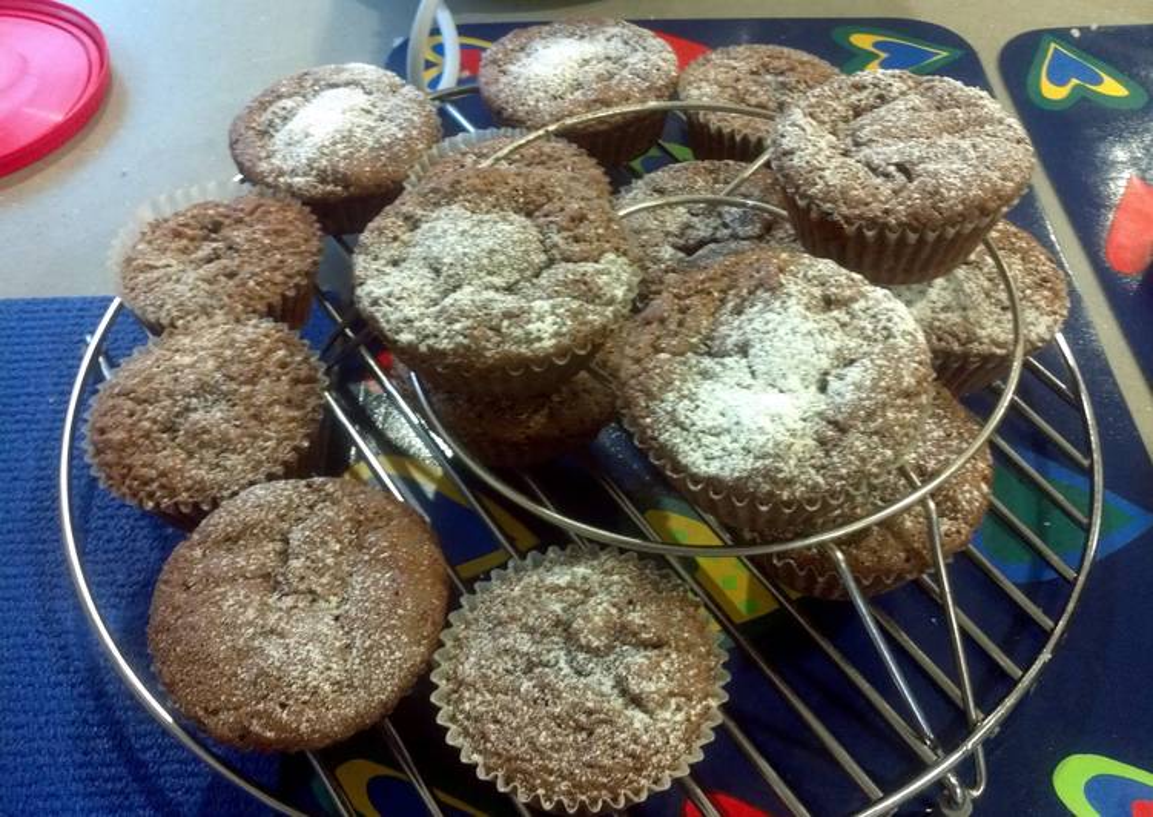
The cupcake at x=776, y=387 and the white paper cupcake liner at x=510, y=782 sit about 11.4cm from each other.
As the crow flies, the point at x=241, y=479 to the point at x=843, y=94 is 19.8cm.
In camera coordinates, the point at x=241, y=479 has a depth of 35.7cm.
Relative to the camera, the point at x=419, y=226 sits at a depth of 36.1cm.
Seen from the camera, the cupcake at x=776, y=387 lies at a depth of 31.9cm.
In the real scene, the point at x=796, y=613 and the point at x=419, y=226 are separated by 14.8cm, point to point.
Relative to the white paper cupcake liner at x=510, y=782, the point at x=843, y=94 is further back by 5.9cm.
